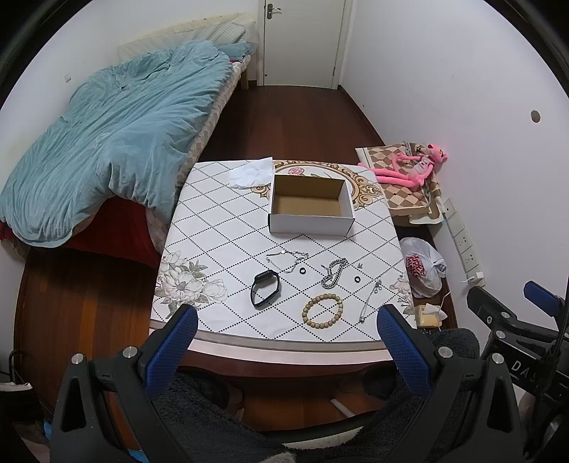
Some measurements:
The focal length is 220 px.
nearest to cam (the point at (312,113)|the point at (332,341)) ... the point at (332,341)
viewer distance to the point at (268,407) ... 25 inches
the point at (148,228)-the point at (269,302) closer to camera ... the point at (269,302)
